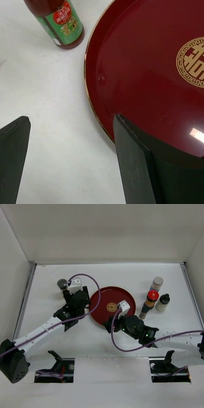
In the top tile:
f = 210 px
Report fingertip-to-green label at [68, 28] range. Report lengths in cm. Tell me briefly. The fingertips are 18.5 cm from the green label at [68, 28].
